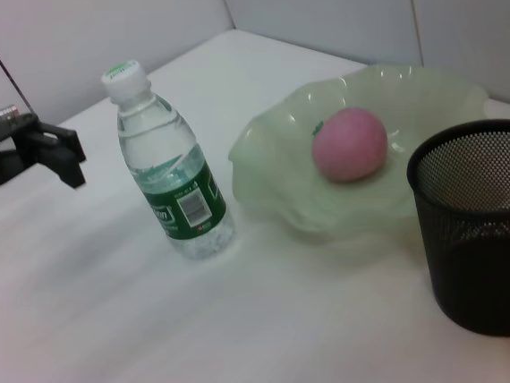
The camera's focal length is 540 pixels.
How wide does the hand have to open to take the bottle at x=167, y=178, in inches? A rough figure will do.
About 2 inches

